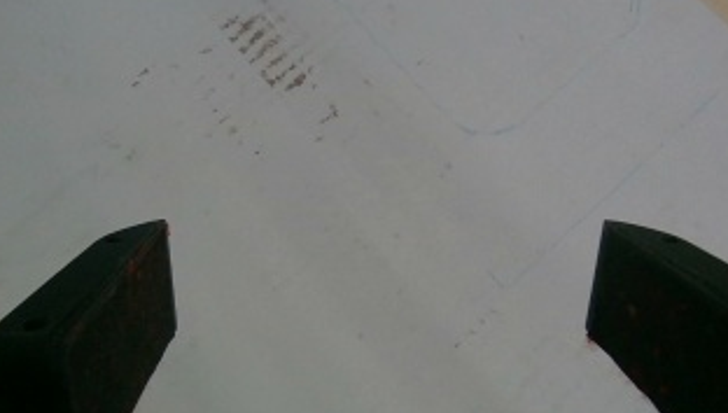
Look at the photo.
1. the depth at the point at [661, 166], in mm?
about 328 millimetres
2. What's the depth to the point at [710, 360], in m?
about 0.074 metres
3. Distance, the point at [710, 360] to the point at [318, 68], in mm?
about 296 millimetres
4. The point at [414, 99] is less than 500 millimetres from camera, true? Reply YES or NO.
YES
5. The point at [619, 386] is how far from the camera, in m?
about 0.285 metres
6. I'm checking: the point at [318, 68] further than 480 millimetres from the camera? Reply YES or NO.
NO
